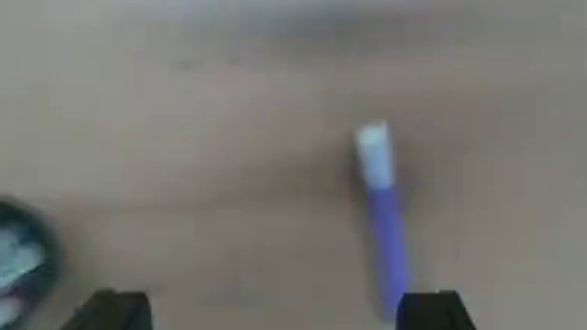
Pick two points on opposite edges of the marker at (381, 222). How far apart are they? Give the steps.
True size ≈ 2.1 cm
Opposite edges: (369, 224), (404, 219)
Size in pixels = √((404 - 369)² + (224 - 219)²) = 35 px
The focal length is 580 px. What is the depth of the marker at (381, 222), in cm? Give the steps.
Depth = focal length × true size / size in pixels = 580 × 2.1 / 35 = 34.8 cm
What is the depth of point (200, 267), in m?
0.353
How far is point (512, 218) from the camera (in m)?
0.343
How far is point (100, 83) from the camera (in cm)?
32.2
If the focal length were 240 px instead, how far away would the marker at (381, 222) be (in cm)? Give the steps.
Depth = focal length × true size / size in pixels = 240 × 2.1 / 35 = 14.4 cm
